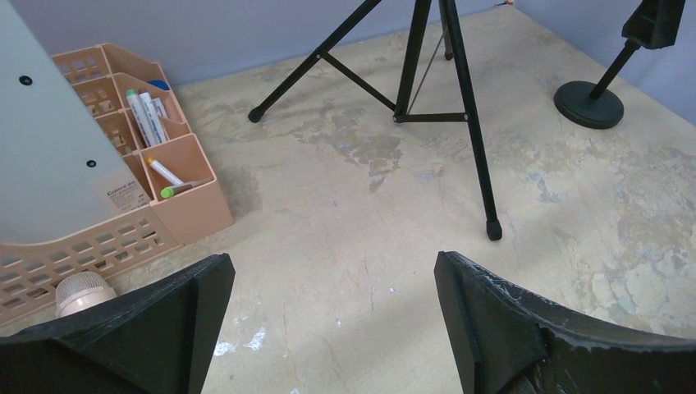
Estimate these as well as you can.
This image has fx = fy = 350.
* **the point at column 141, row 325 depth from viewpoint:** 87 millimetres.
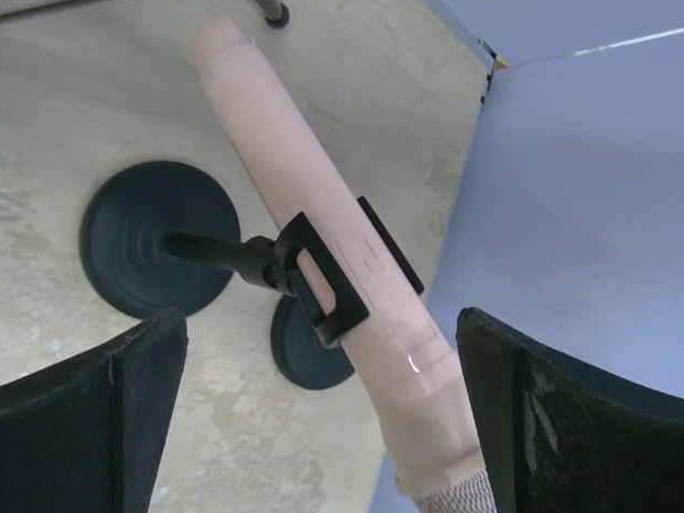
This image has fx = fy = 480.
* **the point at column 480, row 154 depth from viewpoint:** 592 millimetres.
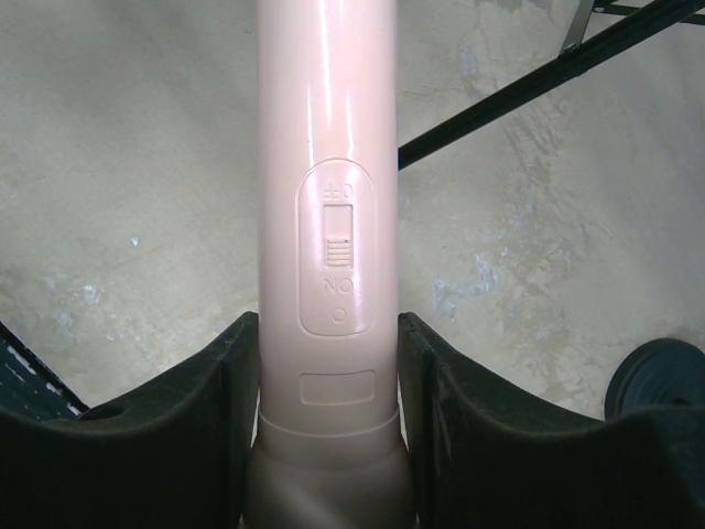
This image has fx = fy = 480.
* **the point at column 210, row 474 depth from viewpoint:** 84 millimetres.
